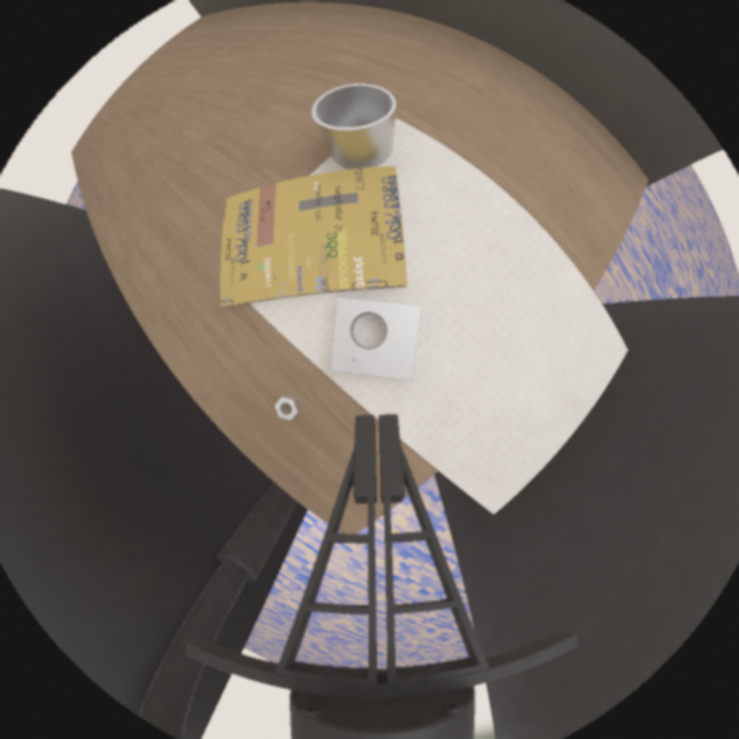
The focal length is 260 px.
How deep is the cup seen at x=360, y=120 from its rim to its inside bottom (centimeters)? 7.8
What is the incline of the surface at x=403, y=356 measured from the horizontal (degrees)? 0
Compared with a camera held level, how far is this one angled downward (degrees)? 81
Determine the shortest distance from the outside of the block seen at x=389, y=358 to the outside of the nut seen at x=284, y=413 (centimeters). 6.2
